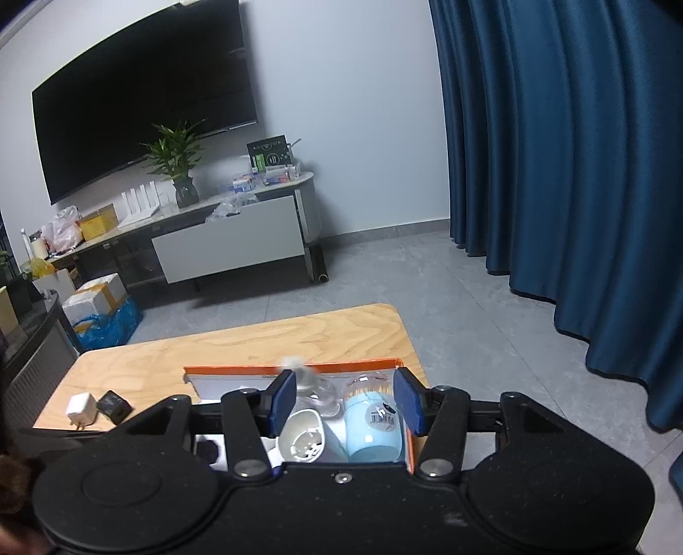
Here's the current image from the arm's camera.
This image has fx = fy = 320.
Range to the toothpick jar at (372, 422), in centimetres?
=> The toothpick jar at (372, 422) sits about 22 centimetres away.
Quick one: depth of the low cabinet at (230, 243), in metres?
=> It's about 1.12 metres away.
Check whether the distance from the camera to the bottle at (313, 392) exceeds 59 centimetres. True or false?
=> false
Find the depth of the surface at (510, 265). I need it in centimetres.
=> Close to 117 centimetres.
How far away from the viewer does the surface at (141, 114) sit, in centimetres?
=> Around 111 centimetres.
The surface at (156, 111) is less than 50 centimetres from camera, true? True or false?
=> false
